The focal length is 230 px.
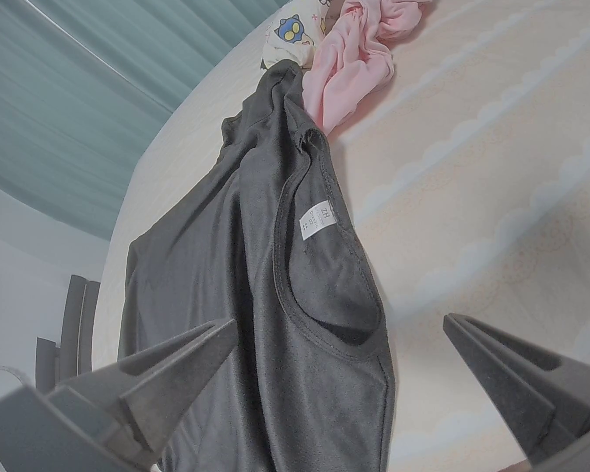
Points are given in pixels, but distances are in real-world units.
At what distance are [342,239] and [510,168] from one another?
0.126m

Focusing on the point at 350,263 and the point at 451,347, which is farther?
the point at 350,263

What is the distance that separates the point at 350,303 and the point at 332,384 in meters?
0.054

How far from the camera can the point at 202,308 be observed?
233 millimetres

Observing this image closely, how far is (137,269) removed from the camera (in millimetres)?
447

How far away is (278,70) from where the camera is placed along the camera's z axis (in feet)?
0.796

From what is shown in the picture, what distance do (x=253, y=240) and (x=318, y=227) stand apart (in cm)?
6.9

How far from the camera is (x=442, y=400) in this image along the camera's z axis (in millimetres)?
92

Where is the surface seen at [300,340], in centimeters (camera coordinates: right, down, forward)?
(0.3, 7.4, 15.7)

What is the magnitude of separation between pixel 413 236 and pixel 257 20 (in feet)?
5.313

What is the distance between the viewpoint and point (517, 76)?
0.323 ft

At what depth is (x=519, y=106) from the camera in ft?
0.318

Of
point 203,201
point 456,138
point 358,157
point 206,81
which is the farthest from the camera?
point 206,81

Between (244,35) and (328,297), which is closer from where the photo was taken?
(328,297)

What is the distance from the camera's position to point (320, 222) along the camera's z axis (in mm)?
182

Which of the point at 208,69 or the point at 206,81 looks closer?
the point at 206,81

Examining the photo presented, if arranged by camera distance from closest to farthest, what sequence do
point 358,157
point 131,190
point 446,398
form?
point 446,398, point 358,157, point 131,190

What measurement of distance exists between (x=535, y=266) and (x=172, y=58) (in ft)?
5.785

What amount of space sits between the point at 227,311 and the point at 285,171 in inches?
5.68

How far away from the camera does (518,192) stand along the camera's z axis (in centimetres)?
9.2

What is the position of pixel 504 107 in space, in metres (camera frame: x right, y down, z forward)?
(0.151, -0.092, 0.105)

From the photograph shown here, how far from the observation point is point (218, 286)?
0.756 feet

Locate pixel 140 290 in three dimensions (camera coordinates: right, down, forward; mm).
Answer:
(-302, 110, 404)
